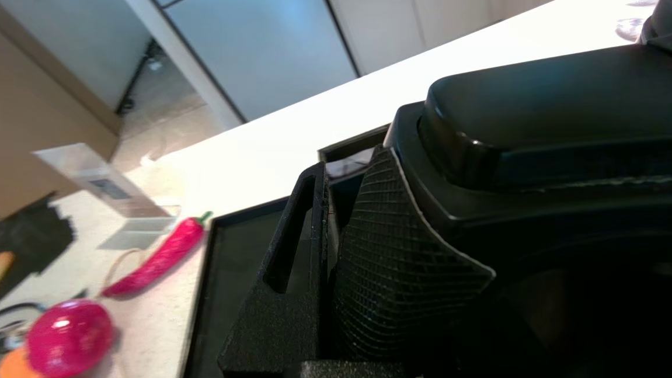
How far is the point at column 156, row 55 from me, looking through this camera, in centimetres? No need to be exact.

382 cm or so.

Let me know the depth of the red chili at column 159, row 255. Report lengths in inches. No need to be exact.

18 in from the camera.

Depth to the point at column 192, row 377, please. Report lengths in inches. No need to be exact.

14 in, roughly.

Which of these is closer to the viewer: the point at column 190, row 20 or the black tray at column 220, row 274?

The black tray at column 220, row 274 is closest.

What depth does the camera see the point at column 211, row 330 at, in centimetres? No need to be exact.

Approximately 39 cm.

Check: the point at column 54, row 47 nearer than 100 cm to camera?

No.

